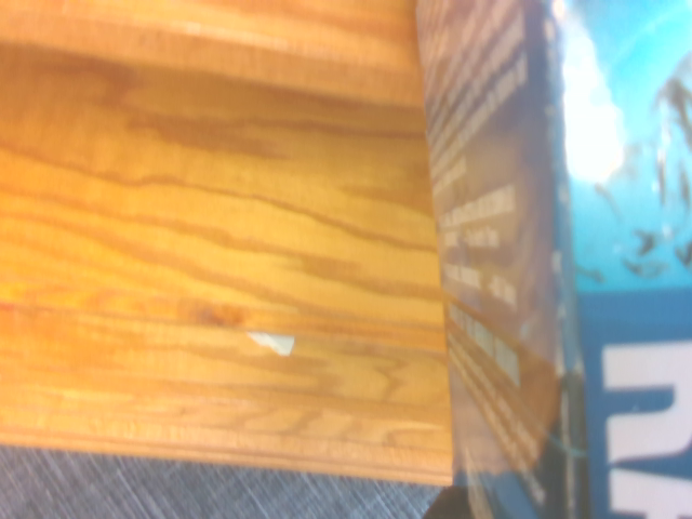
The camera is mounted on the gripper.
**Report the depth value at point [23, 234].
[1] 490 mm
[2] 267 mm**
1

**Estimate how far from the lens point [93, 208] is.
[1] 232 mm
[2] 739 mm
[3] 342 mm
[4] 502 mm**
4

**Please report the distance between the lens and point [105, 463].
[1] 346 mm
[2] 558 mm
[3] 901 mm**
3

